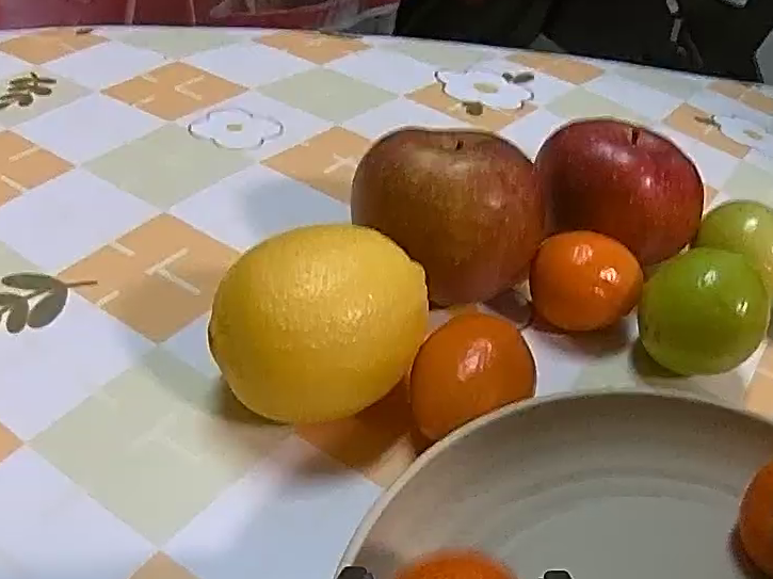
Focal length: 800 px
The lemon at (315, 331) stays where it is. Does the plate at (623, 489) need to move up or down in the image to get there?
up
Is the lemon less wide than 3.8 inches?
yes
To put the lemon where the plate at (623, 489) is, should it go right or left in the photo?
right
